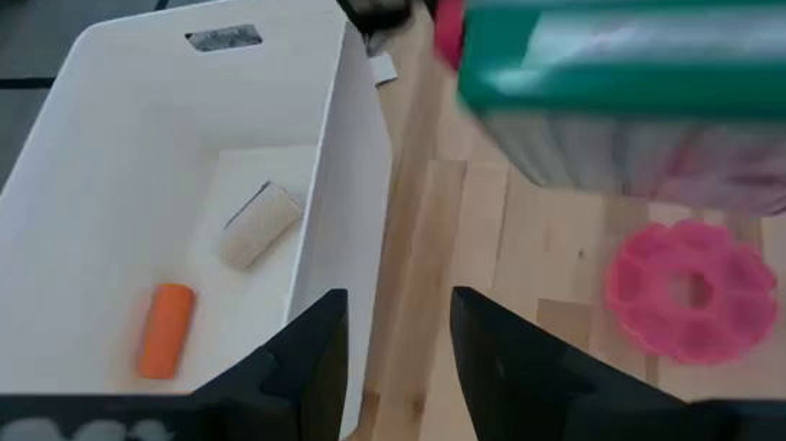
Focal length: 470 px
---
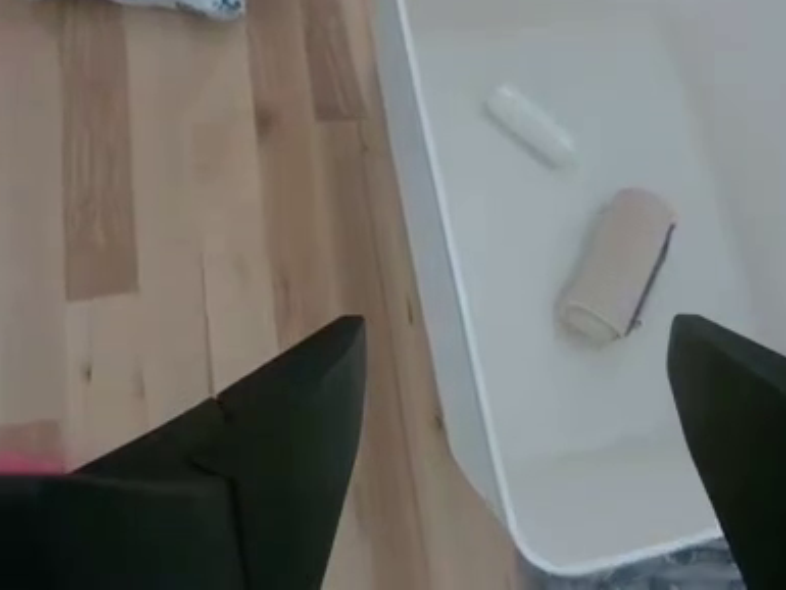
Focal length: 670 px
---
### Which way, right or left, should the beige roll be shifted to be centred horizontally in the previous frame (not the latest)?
right

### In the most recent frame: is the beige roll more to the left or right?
right

